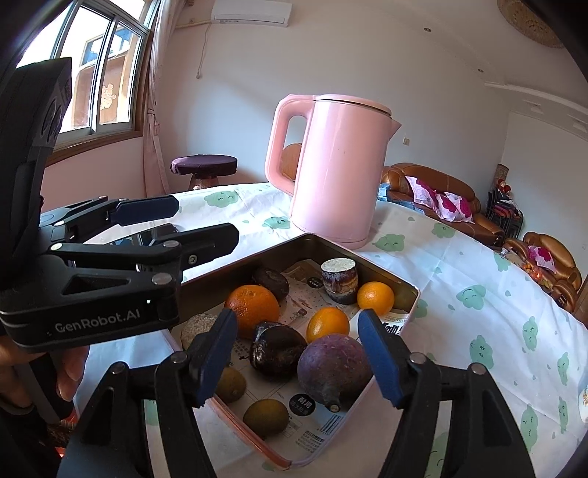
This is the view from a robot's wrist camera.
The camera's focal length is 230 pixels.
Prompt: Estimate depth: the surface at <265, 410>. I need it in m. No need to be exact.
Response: 0.1 m.

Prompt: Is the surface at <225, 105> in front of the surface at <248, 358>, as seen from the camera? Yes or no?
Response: No.

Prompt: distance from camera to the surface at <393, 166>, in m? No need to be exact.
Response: 2.4 m.

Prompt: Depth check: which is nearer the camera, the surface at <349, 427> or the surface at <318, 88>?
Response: The surface at <349, 427>.

